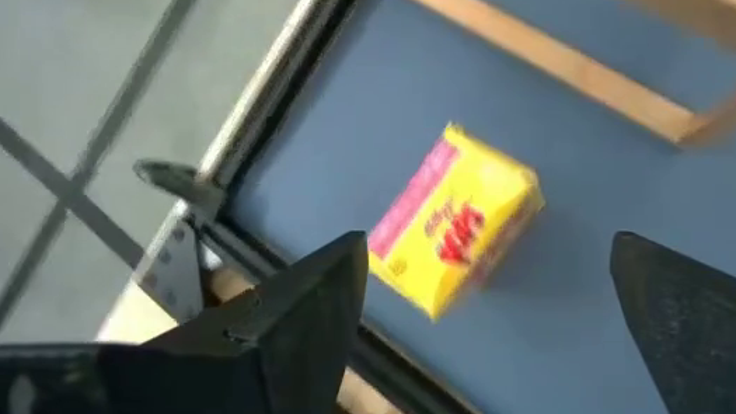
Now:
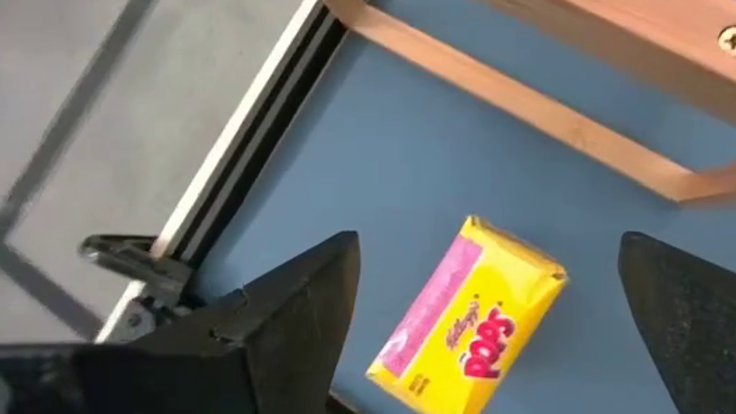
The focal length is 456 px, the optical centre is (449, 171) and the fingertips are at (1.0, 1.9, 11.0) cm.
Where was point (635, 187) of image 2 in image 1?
[636, 127]
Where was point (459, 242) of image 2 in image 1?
[440, 144]
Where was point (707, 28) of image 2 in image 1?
out of view
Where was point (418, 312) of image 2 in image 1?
[401, 204]
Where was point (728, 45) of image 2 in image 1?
out of view
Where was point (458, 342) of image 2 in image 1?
[435, 232]
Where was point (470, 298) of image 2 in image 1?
[447, 192]
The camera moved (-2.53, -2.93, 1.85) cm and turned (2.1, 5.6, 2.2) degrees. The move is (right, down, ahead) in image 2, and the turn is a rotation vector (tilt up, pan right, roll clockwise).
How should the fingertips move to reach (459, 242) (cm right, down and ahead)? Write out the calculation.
Same point in image 1: (440, 144)
Lens distortion: small
Without the rotation = (440, 144) rotated by (-2.1, -5.6, -2.2) degrees = (395, 162)
Parallax in y = 162 - 242 = -80 px
Pixels from centre = 162 - 171 = -9 px
Depth = (focal length · move down - pixels from centre · move ahead) / parallax = (456 · (-2.93) - (-9) · 1.85) / (-80) = (-1336.08 - (-16.65)) / (-80) = -1319.43 / (-80) = 16.5 cm
Right of the camera = (x - centre x) · depth / focal length = (459 - 449) · 16.5 / 456 = 0.4 cm
Down from the camera = (y - centre y) · depth / focal length = (242 - 171) · 16.5 / 456 = 2.6 cm
From the fingertips = (right, down, depth) - fingertips = (0.4, 2.6, 16.5) - (1.0, 1.9, 11.0) = (-0.6, 0.7, 5.5) cm
Would closing now pinch that exact spot? no
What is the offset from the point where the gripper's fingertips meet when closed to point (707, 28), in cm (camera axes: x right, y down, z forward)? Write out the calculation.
Same point in image 1: out of view, so can't triangulate
Estimated depth ≈ 11.7 cm
Right of the camera = (x - centre x) · depth / focal length = (707 - 449) · 11.7 / 456 = 6.6 cm
Down from the camera = (y - centre y) · depth / focal length = (28 - 171) · 11.7 / 456 = -3.7 cm
From the fingertips = (right, down, depth) - fingertips = (6.6, -3.7, 11.7) - (1.0, 1.9, 11.0) = (5.6, -5.6, 0.7) cm
Would closing now pinch that exact spot? no
